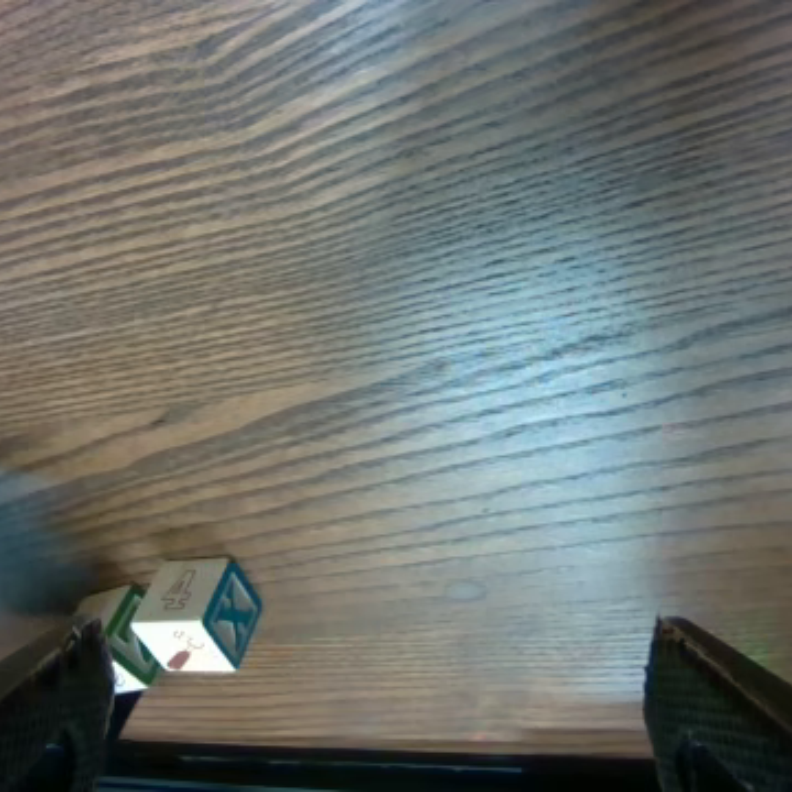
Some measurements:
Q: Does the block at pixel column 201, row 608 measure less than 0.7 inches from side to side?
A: no
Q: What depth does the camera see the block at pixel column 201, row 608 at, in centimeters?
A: Approximately 24.5 centimeters.
